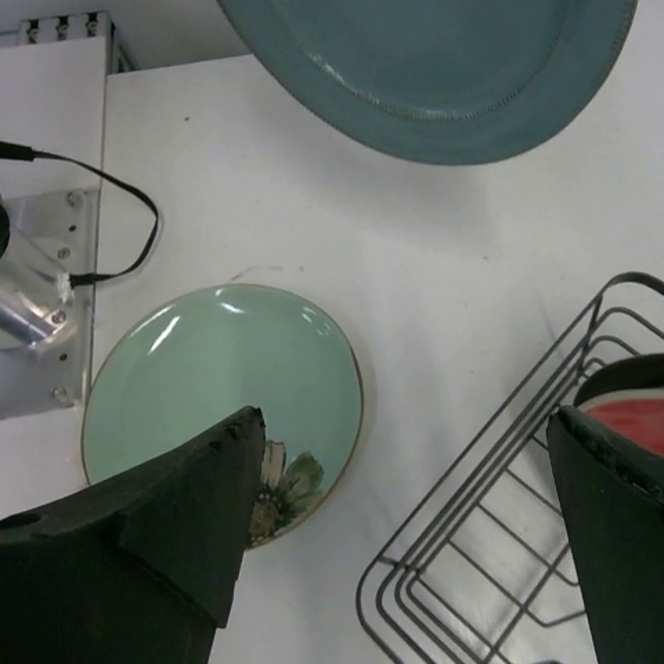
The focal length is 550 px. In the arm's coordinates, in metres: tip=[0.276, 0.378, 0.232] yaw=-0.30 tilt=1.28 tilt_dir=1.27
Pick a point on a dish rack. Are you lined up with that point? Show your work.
Dish rack: pixel (475, 580)
Going straight down, the gripper lands at: (408, 521)
Gap right in the image ≈ 0.044 m
Gap up in the image ≈ -0.037 m
Image right, in the arm's axes = (cos(yaw), sin(yaw)) = (cos(-0.30), sin(-0.30)) = (0.955, -0.296)
Image up, in the arm's axes = (-sin(yaw), cos(yaw)) = (0.296, 0.955)
Move = gap right * image right + gap up * image up = 0.044 * (0.955, -0.296) + (-0.037) * (0.296, 0.955) = (0.031, -0.048) m
New position = tip + move = (0.276, 0.378) + (0.031, -0.048) = (0.307, 0.330) m
Length of the move = sqrt(0.031^2 + (-0.048)^2) = 0.057 m
Lined up (within 0.02 m)? 0.057 >= 0.02, so no
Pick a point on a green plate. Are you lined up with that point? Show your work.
Green plate: pixel (226, 349)
Going straight down, the gripper lands at: (408, 521)
Gap right in the image ≈ -0.137 m
Gap up in the image ≈ 0.124 m
Image right, in the arm's axes = (cos(yaw), sin(yaw)) = (cos(-0.30), sin(-0.30)) = (0.955, -0.296)
Image up, in the arm's axes = (-sin(yaw), cos(yaw)) = (0.296, 0.955)
Move = gap right * image right + gap up * image up = -0.137 * (0.955, -0.296) + 0.124 * (0.296, 0.955) = (-0.094, 0.159) m
New position = tip + move = (0.276, 0.378) + (-0.094, 0.159) = (0.182, 0.537) m
Length of the move = sqrt((-0.094)^2 + 0.159^2) = 0.185 m
Lined up (within 0.02 m)? 0.185 >= 0.02, so no
